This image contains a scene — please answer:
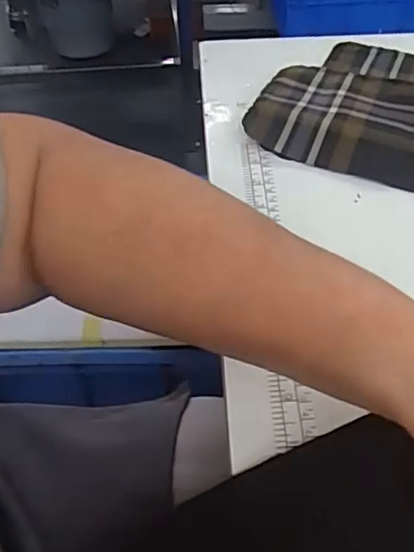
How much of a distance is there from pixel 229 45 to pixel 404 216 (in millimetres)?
272

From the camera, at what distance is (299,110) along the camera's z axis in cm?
47.4

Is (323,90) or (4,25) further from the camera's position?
(4,25)

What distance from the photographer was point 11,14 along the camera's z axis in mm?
1994

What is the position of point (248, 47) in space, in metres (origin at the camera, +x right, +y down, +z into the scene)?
(0.041, -0.230, 0.565)

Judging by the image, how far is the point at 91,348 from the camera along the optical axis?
760mm

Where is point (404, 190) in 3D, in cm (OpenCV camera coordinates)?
(14.8, -6.4, 42.5)

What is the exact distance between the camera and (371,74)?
51.2 centimetres

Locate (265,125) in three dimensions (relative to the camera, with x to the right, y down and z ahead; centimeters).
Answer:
(4.8, -12.4, 47.0)

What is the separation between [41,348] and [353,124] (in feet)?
1.606

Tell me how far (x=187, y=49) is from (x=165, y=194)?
1796mm

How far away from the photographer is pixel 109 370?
756 mm

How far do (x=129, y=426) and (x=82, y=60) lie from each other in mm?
1770

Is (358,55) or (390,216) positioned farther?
(358,55)

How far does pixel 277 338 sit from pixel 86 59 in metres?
1.878

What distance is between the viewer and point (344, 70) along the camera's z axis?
20.32 inches

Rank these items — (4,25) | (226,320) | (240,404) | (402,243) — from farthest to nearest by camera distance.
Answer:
(4,25), (402,243), (240,404), (226,320)

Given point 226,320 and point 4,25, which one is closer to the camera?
point 226,320

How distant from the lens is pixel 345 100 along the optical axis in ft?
1.578

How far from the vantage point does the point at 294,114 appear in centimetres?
46.7

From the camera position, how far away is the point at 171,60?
4.663ft

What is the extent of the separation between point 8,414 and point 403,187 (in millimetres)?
356

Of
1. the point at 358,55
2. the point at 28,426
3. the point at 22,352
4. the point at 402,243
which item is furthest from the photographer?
the point at 22,352
